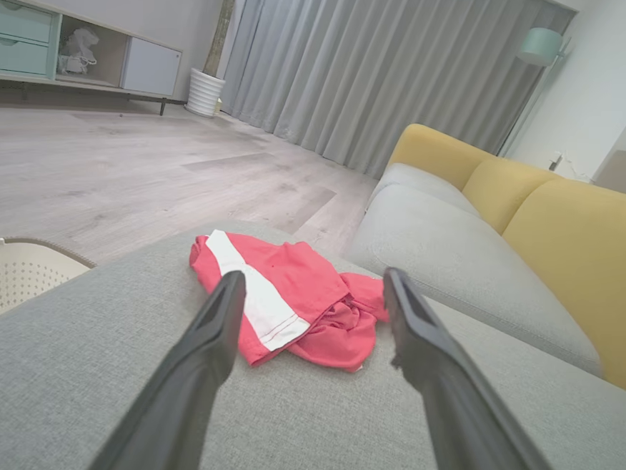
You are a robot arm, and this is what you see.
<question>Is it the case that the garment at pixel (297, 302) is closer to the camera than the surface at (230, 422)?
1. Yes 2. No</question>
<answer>2.</answer>
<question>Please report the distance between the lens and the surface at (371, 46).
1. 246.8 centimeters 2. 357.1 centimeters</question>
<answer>2.</answer>
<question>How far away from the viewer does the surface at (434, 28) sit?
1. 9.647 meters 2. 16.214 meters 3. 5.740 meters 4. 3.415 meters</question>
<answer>4.</answer>
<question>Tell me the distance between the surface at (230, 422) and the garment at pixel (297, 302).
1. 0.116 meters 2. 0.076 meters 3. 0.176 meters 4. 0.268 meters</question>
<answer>1.</answer>
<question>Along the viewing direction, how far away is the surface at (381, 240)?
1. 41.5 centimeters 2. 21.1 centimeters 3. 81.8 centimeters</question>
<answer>3.</answer>
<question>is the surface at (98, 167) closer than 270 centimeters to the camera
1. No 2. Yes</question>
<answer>2.</answer>
